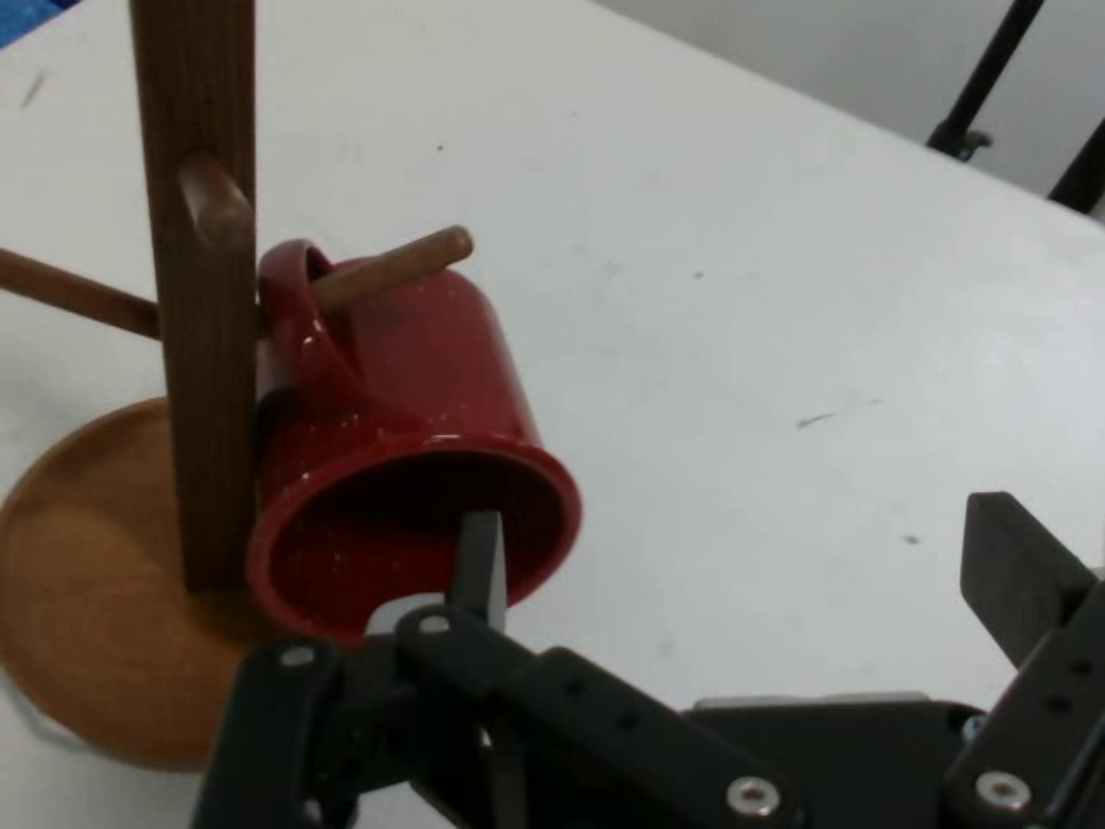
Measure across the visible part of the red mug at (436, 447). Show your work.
Actual size ~ 8.4 cm
Edges: (257, 438), (548, 453)
Size in the image = sqrt((548 - 257)**2 + (453 - 438)**2) = 291 px
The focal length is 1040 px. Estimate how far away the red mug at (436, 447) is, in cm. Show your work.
Distance = focal length * actual size / size in the image = 1040 * 8.4 / 291 = 30.0 cm
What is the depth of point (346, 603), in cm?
33.6
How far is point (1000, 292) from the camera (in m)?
0.582
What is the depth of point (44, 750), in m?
0.329
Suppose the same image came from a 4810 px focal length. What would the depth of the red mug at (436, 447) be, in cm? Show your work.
Distance = focal length * actual size / size in the image = 4810 * 8.4 / 291 = 138.8 cm
